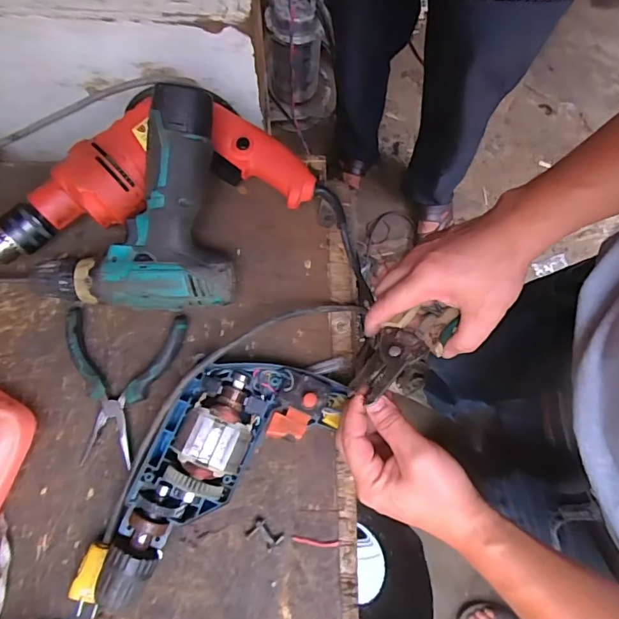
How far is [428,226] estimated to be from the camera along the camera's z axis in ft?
4.202

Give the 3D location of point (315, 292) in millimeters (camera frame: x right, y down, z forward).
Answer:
(6, -17, 484)

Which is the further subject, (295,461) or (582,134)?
(582,134)

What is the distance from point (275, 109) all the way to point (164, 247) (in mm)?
1011

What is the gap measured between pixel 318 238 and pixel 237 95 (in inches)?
7.03

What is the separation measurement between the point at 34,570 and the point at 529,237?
497 mm

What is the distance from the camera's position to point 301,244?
493mm

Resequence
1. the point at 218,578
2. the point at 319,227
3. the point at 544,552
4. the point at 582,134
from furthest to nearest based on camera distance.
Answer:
the point at 582,134
the point at 319,227
the point at 218,578
the point at 544,552

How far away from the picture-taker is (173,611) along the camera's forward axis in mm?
411

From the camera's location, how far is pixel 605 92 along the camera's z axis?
139.3 centimetres

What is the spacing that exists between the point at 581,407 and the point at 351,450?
0.580 ft

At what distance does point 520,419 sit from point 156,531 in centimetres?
35.5

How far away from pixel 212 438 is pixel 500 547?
230mm

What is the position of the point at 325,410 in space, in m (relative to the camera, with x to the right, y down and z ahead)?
(0.015, 0.092, 0.429)

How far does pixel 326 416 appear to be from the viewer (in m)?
0.432

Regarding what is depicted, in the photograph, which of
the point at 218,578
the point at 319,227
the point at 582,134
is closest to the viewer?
the point at 218,578

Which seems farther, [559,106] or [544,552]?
[559,106]

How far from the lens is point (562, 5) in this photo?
2.060ft

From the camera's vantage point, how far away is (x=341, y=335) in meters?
0.479

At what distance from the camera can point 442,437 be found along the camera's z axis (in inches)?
44.61

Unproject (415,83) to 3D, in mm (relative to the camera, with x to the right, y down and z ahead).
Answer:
(319, -679, 1422)

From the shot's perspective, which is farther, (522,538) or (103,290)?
(103,290)

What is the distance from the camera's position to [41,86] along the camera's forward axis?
50.6cm
